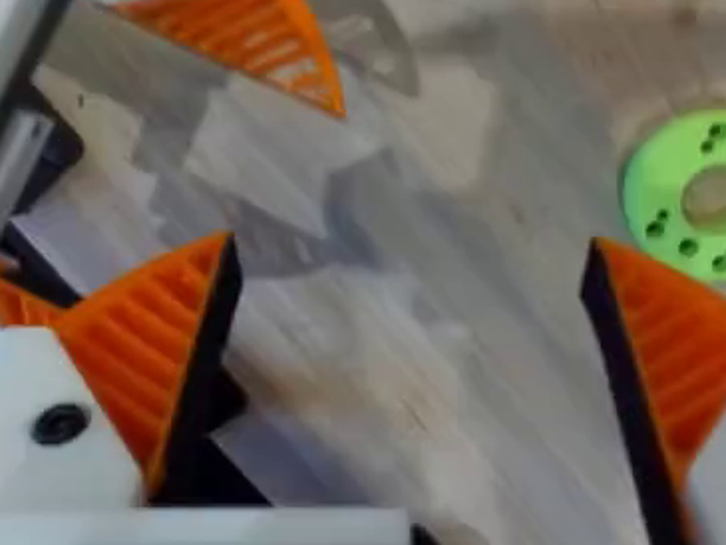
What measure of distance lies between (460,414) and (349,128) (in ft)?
0.589

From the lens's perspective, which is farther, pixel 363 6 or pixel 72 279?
pixel 72 279

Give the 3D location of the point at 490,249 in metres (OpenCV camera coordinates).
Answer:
(0.070, -0.013, 0.398)

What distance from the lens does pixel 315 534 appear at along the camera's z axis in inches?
3.85

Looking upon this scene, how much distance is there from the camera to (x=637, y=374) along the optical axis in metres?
0.136

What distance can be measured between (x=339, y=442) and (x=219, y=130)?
0.199 metres

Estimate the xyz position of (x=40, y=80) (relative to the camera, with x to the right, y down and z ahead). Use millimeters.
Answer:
(-177, -106, 407)

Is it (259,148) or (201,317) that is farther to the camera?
(259,148)

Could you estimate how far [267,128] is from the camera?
1.297 feet

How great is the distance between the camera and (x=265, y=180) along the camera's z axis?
1.328 ft

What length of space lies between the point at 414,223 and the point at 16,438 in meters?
0.299

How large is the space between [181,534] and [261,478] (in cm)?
38.1

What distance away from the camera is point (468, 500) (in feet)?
1.472

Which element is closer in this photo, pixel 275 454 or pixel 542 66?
pixel 542 66

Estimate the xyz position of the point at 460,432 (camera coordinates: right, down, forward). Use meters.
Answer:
(0.058, 0.095, 0.436)

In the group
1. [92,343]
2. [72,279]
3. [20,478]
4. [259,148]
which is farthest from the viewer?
[72,279]

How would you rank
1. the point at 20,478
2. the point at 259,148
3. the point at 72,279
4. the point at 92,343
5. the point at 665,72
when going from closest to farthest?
the point at 20,478 → the point at 92,343 → the point at 665,72 → the point at 259,148 → the point at 72,279

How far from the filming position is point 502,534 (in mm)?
452

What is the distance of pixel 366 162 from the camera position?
39.3cm

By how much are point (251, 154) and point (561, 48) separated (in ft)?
0.571

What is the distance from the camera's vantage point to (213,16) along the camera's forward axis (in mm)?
222

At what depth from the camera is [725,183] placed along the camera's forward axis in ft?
1.197

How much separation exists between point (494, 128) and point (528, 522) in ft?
0.790
